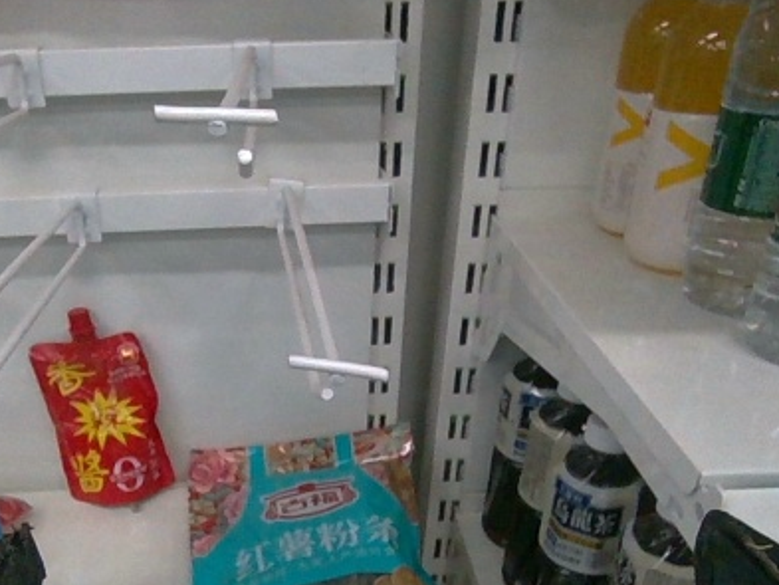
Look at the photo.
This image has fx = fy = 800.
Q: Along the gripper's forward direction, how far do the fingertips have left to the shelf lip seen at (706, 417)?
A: Around 23.2 centimeters.
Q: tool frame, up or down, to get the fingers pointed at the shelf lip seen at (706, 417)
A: Down.
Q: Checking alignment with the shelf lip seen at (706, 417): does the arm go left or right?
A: Right.
